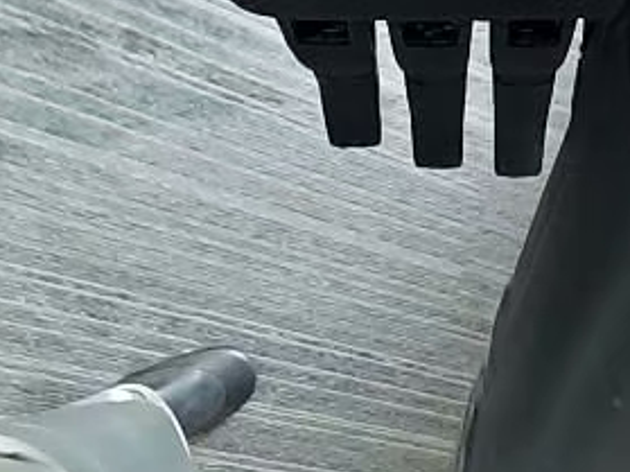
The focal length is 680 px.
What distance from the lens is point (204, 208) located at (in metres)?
0.66

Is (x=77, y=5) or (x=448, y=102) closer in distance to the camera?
(x=448, y=102)

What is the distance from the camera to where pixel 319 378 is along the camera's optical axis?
706 millimetres

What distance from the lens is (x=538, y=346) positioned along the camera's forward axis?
76 mm

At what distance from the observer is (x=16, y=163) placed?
0.63 m

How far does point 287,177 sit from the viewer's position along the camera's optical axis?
671mm

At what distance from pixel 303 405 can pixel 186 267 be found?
0.572 ft

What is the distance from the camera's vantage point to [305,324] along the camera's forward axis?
2.280 ft

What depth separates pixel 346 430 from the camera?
28.31 inches

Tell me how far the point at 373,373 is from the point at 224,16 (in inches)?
14.70

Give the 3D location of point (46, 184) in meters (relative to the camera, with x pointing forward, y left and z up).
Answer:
(0.636, 0.213, 0.047)

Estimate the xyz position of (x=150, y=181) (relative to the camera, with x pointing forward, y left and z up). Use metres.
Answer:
(0.649, 0.138, 0.050)

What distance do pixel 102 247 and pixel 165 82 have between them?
15.0 centimetres

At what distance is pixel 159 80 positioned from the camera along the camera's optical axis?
0.64 metres

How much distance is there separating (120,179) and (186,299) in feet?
0.39

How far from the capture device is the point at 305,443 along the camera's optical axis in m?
0.71

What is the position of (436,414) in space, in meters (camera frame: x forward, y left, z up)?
(0.738, -0.129, -0.187)

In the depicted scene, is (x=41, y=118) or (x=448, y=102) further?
(x=41, y=118)

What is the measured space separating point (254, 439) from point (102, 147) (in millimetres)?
298

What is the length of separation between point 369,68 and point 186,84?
1.743ft
